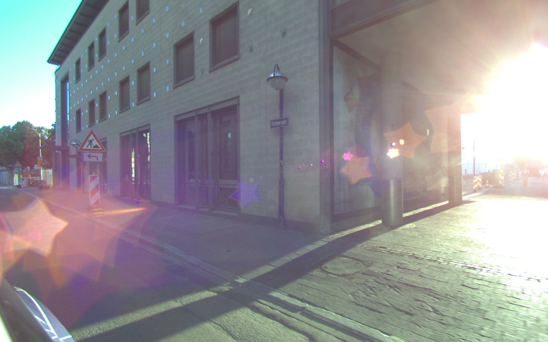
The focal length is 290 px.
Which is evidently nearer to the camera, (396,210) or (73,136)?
(396,210)

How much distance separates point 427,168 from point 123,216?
1123cm

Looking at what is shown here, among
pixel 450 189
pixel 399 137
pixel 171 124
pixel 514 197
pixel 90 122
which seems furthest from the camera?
pixel 90 122

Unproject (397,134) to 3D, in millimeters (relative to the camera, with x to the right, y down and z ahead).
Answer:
(3003, -866, 7023)

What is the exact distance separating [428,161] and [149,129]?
11381mm

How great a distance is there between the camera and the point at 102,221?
901 centimetres

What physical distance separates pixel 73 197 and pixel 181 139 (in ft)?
39.6

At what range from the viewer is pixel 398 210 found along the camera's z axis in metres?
7.05

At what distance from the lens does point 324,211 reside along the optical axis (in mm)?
6082

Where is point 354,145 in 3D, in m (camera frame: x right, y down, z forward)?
(1.92, -0.61, 6.92)

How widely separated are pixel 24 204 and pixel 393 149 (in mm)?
17532

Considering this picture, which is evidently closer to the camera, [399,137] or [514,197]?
[399,137]

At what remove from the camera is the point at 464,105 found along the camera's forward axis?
42.5 feet

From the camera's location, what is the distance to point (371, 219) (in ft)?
24.8

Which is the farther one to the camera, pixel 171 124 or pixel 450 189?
pixel 450 189

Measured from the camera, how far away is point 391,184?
23.2ft

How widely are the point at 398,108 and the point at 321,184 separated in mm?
2859

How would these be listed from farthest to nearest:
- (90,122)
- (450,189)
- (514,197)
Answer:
(90,122), (514,197), (450,189)

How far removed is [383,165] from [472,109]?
965 centimetres

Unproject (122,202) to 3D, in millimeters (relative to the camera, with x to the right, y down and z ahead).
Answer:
(-7401, 1502, 13919)

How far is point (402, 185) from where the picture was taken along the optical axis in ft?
23.0

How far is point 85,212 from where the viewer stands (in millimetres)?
10974

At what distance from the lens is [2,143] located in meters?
55.1
